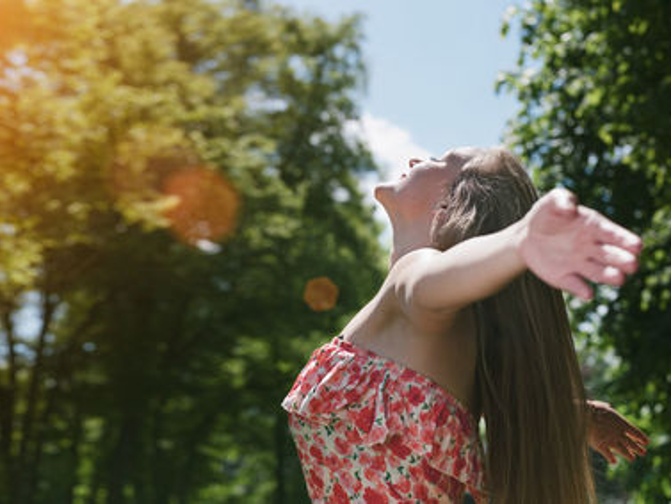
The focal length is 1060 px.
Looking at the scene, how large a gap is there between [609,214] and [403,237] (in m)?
8.22

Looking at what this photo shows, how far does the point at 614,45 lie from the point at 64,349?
43.1 ft

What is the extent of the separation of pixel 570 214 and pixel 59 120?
11.2 metres

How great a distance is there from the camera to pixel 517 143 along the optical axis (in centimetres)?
1105

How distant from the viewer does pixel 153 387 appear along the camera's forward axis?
19.8m

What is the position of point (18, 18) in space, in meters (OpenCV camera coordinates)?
(-3.34, -2.47, 10.98)

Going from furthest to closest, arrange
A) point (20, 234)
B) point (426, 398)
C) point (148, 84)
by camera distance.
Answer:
point (148, 84), point (20, 234), point (426, 398)

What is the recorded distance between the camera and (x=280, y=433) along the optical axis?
22.6 metres

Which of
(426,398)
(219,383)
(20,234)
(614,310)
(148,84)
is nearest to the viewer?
(426,398)

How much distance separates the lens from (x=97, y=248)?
61.0 feet

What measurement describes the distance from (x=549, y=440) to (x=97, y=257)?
1669cm

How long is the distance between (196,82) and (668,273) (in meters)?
10.8

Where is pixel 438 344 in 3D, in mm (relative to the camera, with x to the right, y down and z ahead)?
(246, 221, 2552)

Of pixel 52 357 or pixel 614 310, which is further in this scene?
pixel 52 357

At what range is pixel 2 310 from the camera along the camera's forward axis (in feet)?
59.4

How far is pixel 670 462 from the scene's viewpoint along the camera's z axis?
9.90m

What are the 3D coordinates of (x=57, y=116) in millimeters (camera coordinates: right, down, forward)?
(-3240, -1581, 12167)

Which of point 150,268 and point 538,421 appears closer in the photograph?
point 538,421

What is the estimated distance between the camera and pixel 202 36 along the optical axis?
21.7 m

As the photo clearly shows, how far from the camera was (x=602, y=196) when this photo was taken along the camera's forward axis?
10.7 m

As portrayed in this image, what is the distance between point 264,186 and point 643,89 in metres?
11.7

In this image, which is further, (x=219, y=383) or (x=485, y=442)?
(x=219, y=383)

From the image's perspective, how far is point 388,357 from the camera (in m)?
2.57
